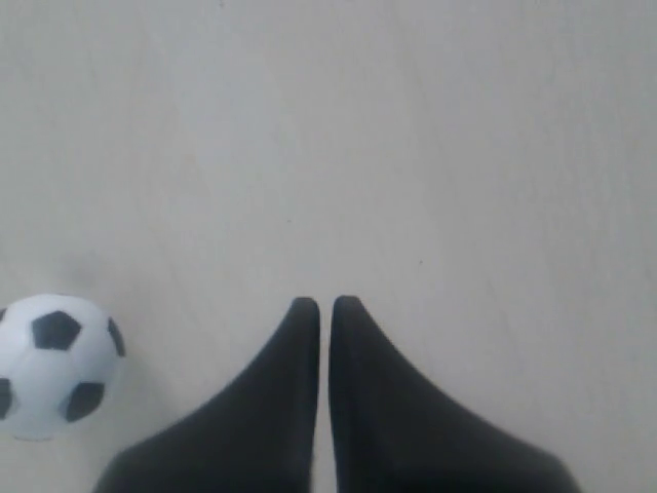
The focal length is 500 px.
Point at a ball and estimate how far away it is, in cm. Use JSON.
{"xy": [63, 349], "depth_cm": 11.4}
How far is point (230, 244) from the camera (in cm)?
14.1
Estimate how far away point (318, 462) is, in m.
0.165
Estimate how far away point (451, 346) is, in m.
0.153
